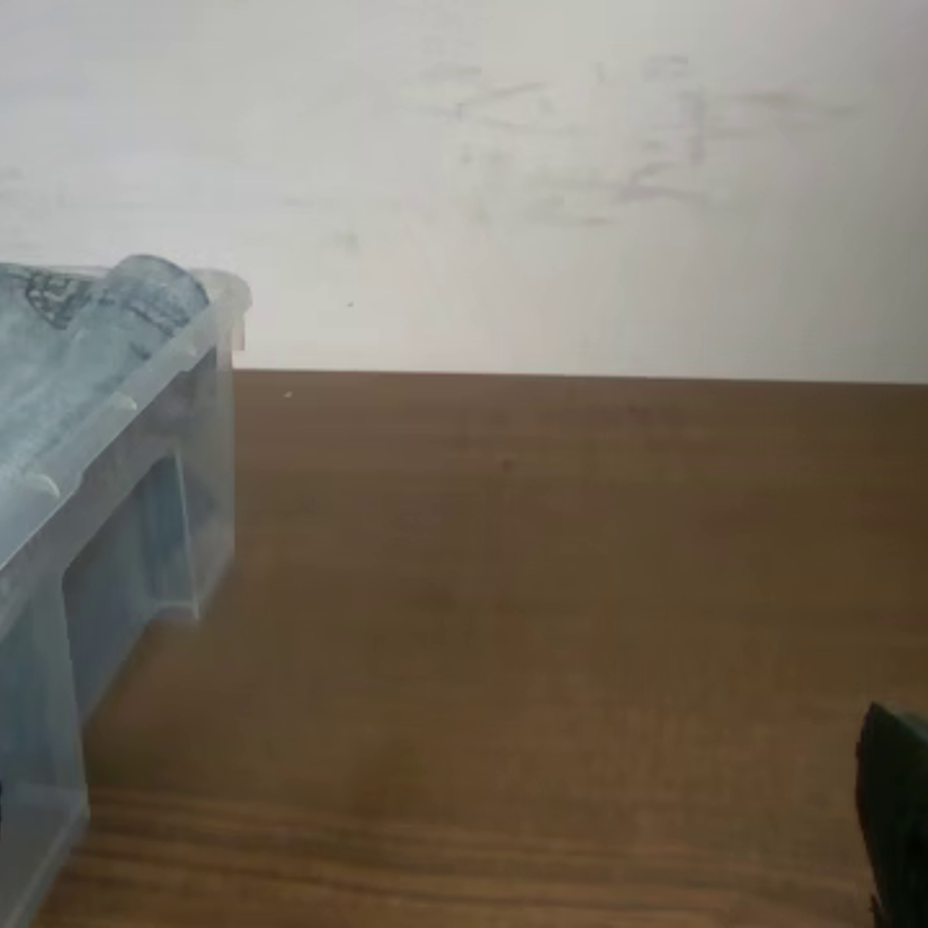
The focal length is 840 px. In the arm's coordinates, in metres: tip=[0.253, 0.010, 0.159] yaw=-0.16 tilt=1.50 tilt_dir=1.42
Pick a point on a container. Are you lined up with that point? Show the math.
Container: pixel (145, 540)
Going straight down, the gripper lands: below the image
Error right in the image ~ -0.107 m
Error up in the image ~ 0.222 m
Image right, in the arm's axes = (cos(yaw), sin(yaw)) = (cos(-0.16), sin(-0.16)) = (0.987, -0.159)
Image up, in the arm's axes = (-sin(yaw), cos(yaw)) = (0.159, 0.987)
Move = error right * image right + error up * image up = -0.107 * (0.987, -0.159) + 0.222 * (0.159, 0.987) = (-0.070, 0.236) m
Goal = tip + move = (0.253, 0.010) + (-0.070, 0.236) = (0.183, 0.246) m
Length of the move = sqrt((-0.070)**2 + 0.236**2) = 0.246 m
Lined up (within 0.02 m)? 0.246 >= 0.02, so no
